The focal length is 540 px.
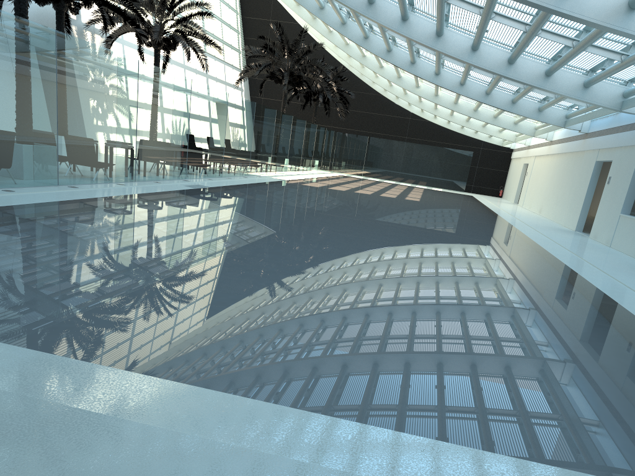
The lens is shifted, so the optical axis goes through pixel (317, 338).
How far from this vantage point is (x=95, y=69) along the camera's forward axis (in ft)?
34.9

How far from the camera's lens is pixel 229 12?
115ft

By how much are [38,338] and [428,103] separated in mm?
31263

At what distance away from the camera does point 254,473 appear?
2327 millimetres

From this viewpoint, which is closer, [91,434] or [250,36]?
[91,434]

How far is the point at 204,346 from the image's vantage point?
3756 millimetres

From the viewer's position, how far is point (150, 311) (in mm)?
4292

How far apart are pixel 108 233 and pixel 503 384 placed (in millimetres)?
5302

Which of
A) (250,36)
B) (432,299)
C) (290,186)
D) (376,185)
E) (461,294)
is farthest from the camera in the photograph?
(250,36)

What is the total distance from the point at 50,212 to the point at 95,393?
5.94m

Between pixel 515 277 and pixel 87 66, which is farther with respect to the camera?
pixel 87 66

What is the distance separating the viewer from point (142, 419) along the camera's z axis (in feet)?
8.73

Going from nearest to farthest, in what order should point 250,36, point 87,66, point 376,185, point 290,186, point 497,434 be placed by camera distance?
point 497,434 → point 87,66 → point 290,186 → point 376,185 → point 250,36

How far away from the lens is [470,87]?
19.2 meters

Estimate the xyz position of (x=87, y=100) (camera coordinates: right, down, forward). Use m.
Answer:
(-4.52, -4.67, 10.60)

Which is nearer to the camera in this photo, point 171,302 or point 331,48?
point 171,302

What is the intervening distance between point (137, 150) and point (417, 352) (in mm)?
10838

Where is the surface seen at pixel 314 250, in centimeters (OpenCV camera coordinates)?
(-5, -128, 789)

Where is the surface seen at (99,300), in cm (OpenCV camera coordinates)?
(-176, -30, 436)

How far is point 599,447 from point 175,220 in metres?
7.26

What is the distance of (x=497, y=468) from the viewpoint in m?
2.74

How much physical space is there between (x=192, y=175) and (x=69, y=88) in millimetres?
5979

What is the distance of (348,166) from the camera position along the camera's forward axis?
37.6 metres
